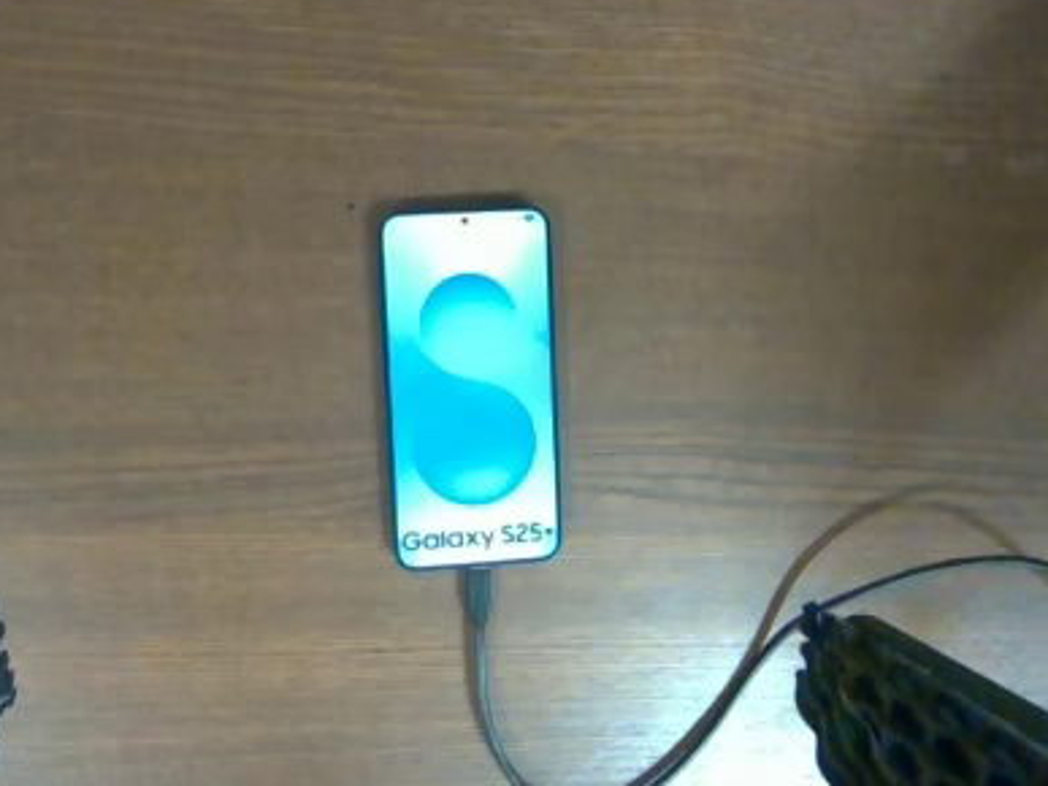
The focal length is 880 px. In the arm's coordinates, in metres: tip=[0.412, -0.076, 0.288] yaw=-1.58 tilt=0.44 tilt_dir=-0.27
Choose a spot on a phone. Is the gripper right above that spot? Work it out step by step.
Phone: at (469, 372)
Where the gripper would land: (338, 396)
Error right in the image ~ 0.057 m
Error up in the image ~ 0.012 m
Image right, in the arm's axes = (cos(yaw), sin(yaw)) = (cos(-1.58), sin(-1.58)) = (-0.009, -1.000)
Image up, in the arm's axes = (-sin(yaw), cos(yaw)) = (1.000, -0.009)
Move = error right * image right + error up * image up = 0.057 * (-0.009, -1.000) + 0.012 * (1.000, -0.009) = (0.011, -0.057) m
Target = tip + move = (0.412, -0.076) + (0.011, -0.057) = (0.423, -0.133) m
Distance to move = sqrt(0.011**2 + (-0.057)**2) = 0.058 m
Lined up (within 0.02 m)? 0.058 >= 0.02, so no
